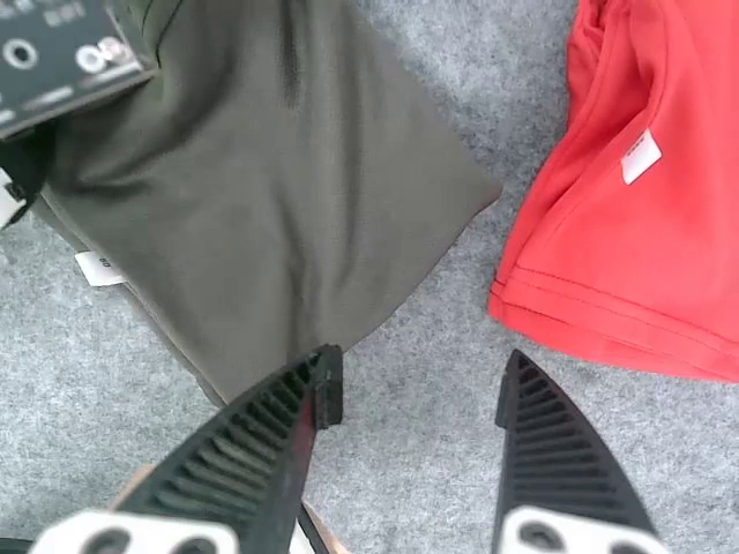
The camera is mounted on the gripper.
depth separation the point at (412, 179) to the point at (707, 387) ... 45 millimeters.
the red shirt at (647, 196) distance from lens ... 210 millimeters.
the point at (45, 516) camera distance ... 273 millimeters.
the point at (345, 386) depth from viewpoint ... 261 millimeters.
direct distance the point at (546, 328)–the red shirt at (647, 196) ... 69 millimeters.
the point at (546, 328) depth from viewpoint ... 236 millimeters.
camera depth of the point at (37, 372) ... 250 millimeters.
depth reading for the point at (468, 246) ... 244 millimeters.
